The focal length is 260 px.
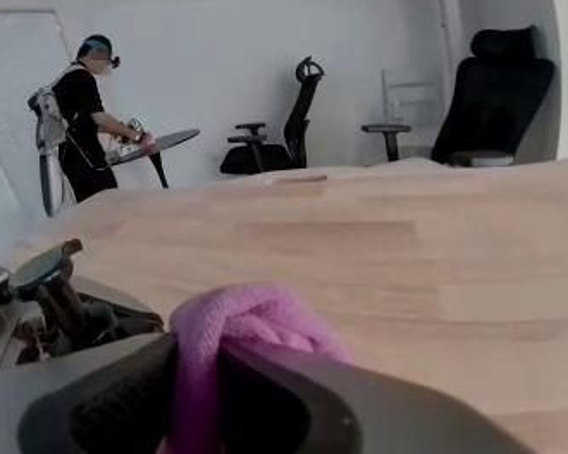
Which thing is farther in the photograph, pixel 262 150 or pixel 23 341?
pixel 262 150

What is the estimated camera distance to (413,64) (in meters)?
1.610

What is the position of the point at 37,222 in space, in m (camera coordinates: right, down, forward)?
(-2.045, 0.000, 1.538)

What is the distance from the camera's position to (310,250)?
31.3 cm

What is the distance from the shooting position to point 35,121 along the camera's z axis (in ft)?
4.614

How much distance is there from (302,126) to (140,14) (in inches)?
69.05

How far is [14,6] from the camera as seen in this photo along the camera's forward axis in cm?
94.4

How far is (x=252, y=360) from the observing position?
0.082 meters

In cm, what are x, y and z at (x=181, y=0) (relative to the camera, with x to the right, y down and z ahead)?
(-68.2, -182.7, 153.5)

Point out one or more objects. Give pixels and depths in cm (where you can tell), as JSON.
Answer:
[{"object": "pump", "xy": [49, 270], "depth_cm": 9.1}, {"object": "person", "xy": [90, 119]}]

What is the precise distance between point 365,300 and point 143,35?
2575 millimetres

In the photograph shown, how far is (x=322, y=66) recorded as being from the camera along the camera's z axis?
1.732 meters

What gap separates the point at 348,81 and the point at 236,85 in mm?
846

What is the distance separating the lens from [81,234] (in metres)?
0.440

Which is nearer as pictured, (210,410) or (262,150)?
(210,410)

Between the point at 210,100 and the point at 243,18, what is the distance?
71.0cm

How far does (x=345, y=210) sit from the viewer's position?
1.253 ft

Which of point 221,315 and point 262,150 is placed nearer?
point 221,315
